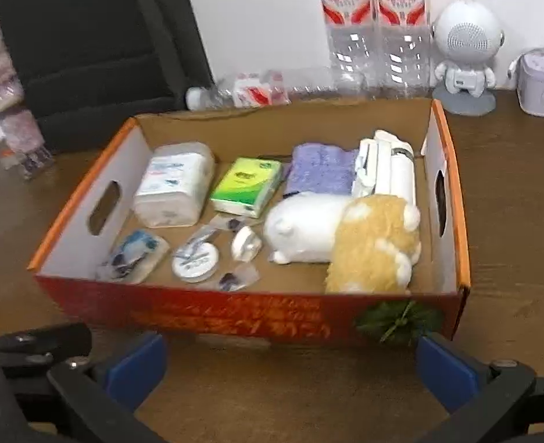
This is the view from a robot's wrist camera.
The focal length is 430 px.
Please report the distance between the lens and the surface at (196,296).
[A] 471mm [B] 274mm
B
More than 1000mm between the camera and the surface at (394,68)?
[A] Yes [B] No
B
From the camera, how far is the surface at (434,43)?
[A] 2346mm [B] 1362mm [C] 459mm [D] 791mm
C
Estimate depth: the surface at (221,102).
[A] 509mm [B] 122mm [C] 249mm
A
